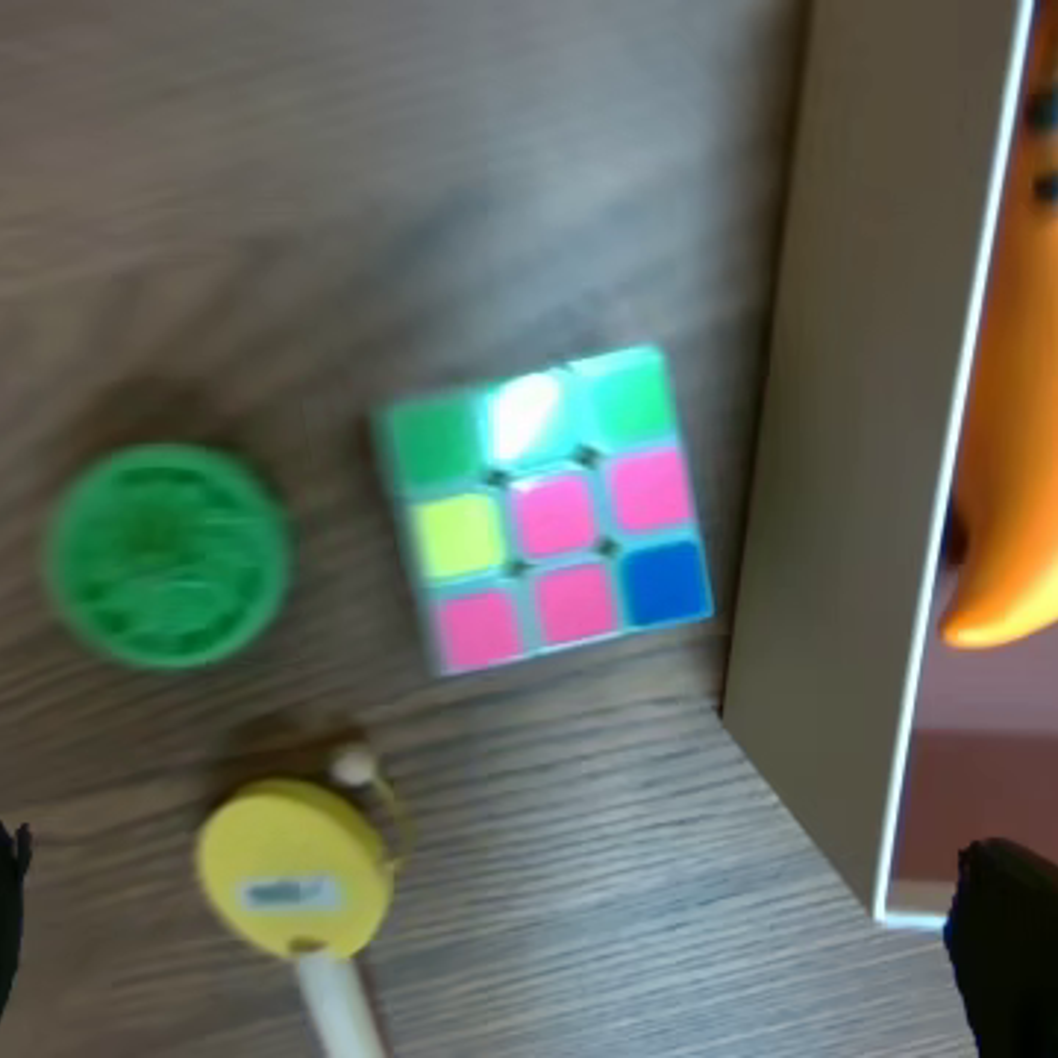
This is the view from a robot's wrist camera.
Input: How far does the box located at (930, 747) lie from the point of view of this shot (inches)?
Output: around 9.9in
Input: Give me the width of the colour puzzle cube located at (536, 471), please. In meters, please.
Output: around 0.057m
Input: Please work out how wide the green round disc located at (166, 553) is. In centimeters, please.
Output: around 5.3cm
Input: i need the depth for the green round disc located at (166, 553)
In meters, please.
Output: around 0.218m
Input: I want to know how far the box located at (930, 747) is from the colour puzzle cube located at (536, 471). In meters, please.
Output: around 0.143m
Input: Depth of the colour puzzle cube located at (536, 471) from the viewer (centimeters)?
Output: around 18.6cm
